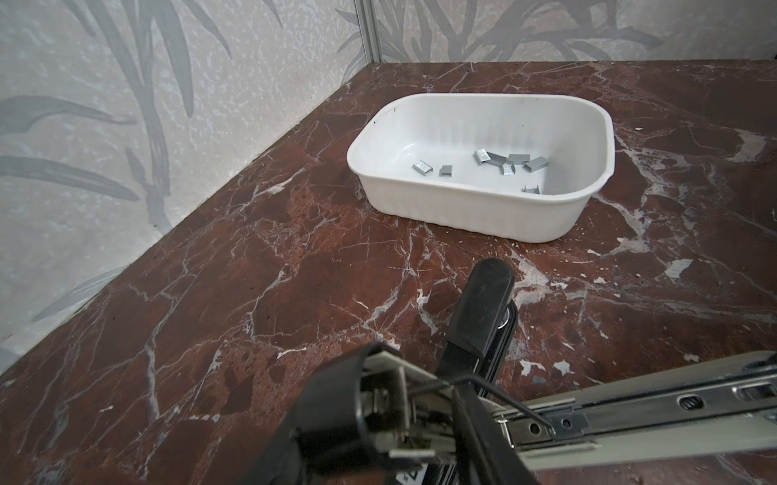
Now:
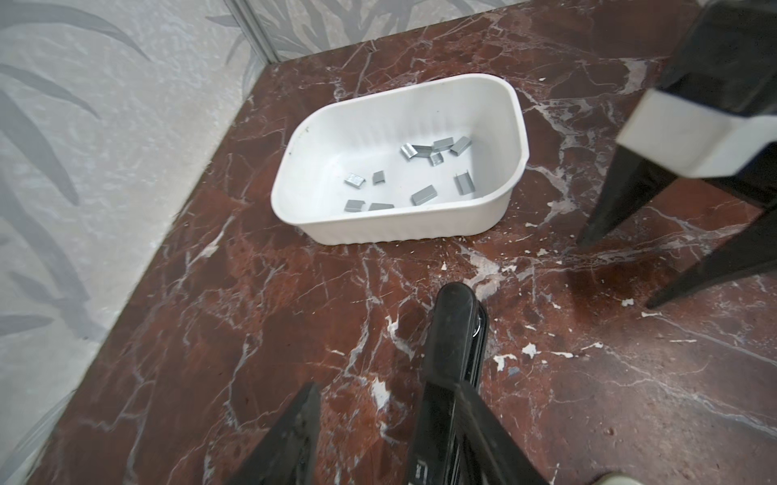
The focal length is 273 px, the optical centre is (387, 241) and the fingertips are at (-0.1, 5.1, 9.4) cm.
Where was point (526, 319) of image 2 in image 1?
[565, 337]
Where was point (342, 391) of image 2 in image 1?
[357, 339]
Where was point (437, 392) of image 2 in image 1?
[455, 354]
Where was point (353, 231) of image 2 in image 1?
[410, 200]
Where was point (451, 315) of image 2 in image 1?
[486, 284]
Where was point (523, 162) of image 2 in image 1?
[605, 178]
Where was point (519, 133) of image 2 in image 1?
[606, 151]
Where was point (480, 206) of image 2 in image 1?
[546, 204]
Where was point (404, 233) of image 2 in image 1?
[459, 219]
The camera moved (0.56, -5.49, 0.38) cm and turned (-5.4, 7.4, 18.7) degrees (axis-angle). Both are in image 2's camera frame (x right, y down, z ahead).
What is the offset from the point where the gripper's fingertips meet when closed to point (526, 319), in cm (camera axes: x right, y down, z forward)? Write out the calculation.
Same point in image 1: (565, 337)
Lens distortion: small
With the camera's turn undone = (565, 337) rotated by (5.4, -7.4, -18.7) degrees = (531, 253)
Disparity in y = 253 - 319 = -66 px
Pixels from centre = 253 - 241 = 12 px
Depth = (focal length * move down - pixels from centre * move ahead) / disparity = (273 * (-5.49) - 12 * 0.38) / (-66) = (-1498.77 - 4.56) / (-66) = -1503.33 / (-66) = 22.8 cm
Right of the camera: about 11.7 cm
Down from the camera: about 6.1 cm
Offset = (right, down, depth) - fingertips = (11.7, 6.1, 22.8) - (-0.1, 5.1, 9.4) = (11.8, 1.0, 13.4) cm
If I closed now, would that point be between the fingertips? no
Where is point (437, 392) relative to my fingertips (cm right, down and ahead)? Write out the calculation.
Same point in image 1: (455, 354)
Lens distortion: small
With the camera's turn undone = (455, 354) rotated by (5.4, -7.4, -18.7) degrees = (444, 302)
Disparity in y = 302 - 392 = -90 px
Pixels from centre = 302 - 241 = 61 px
Depth = (focal length * move down - pixels from centre * move ahead) / disparity = (273 * (-5.49) - 61 * 0.38) / (-90) = (-1498.77 - 23.18) / (-90) = -1521.95 / (-90) = 16.9 cm
Right of the camera: about 3.1 cm
Down from the camera: about 8.8 cm
Offset = (right, down, depth) - fingertips = (3.1, 8.8, 16.9) - (-0.1, 5.1, 9.4) = (3.2, 3.7, 7.5) cm
If I closed now, would that point be between the fingertips? no
